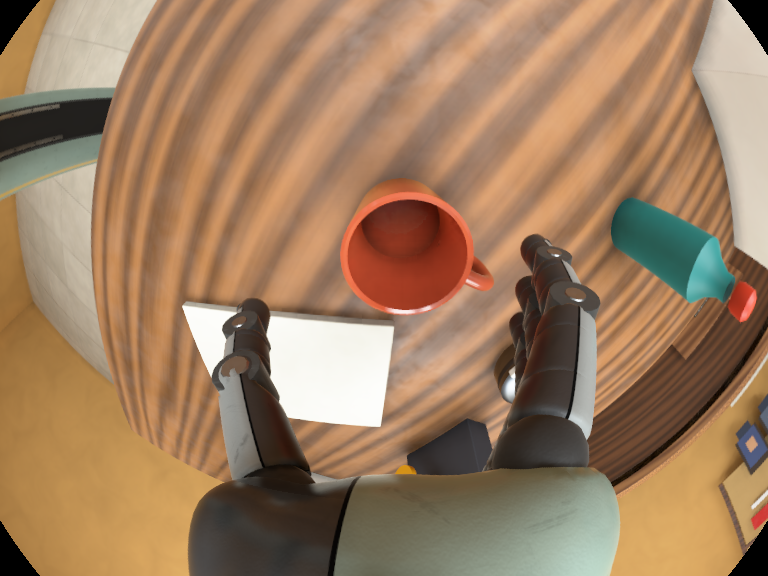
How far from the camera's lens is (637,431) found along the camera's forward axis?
2.618 ft

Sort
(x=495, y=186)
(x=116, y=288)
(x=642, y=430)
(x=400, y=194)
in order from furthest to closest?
(x=642, y=430), (x=116, y=288), (x=495, y=186), (x=400, y=194)

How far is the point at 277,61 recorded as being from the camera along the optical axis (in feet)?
0.52

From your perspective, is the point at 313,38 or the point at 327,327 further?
the point at 327,327

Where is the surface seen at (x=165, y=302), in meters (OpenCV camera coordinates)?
(-0.292, 0.019, 0.279)

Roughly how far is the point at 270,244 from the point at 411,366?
0.705 feet

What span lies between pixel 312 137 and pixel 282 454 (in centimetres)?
22.0

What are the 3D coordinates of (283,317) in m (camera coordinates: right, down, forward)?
(-0.107, 0.031, 0.273)

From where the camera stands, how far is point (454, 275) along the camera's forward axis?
0.572 ft

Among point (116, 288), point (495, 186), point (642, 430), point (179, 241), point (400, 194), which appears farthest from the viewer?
point (642, 430)

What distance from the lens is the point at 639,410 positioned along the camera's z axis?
850 mm

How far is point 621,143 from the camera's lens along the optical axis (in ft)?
0.58

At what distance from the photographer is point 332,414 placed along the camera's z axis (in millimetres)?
360

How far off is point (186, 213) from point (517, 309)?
14.83 inches

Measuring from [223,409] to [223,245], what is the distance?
0.22 m

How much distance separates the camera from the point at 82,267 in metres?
1.11

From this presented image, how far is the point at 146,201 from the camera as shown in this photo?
211 millimetres

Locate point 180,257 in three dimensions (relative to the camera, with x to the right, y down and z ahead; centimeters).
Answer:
(-23.3, -3.5, 24.8)

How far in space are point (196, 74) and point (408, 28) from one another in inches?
7.70

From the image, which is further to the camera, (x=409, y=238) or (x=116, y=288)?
(x=116, y=288)

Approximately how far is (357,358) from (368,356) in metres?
0.01

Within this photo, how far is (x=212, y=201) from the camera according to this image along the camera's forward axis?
8.61 inches
